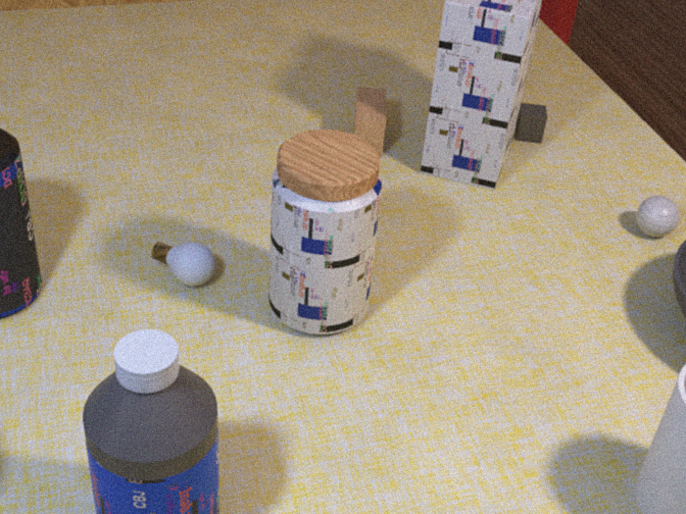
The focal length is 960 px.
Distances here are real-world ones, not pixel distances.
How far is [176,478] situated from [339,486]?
13.0 cm

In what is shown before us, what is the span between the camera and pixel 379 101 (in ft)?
2.819

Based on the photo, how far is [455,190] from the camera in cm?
82.3

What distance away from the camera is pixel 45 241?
72.9 centimetres

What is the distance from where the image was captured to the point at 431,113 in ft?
2.628

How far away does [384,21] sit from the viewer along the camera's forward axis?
3.537 feet

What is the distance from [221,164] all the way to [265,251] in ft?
0.414

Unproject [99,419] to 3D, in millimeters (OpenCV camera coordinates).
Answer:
(-117, 79, 462)

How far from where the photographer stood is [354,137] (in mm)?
631

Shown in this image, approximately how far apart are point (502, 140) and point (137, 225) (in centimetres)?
30.5

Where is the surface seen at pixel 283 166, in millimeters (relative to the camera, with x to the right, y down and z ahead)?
(-37, -57, 600)

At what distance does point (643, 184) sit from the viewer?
2.792 feet

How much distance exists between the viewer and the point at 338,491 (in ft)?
1.854

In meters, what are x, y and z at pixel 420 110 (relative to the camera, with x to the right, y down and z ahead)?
(0.074, -0.141, 0.926)

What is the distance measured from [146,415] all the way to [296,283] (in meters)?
0.202

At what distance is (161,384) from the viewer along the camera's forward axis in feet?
1.483
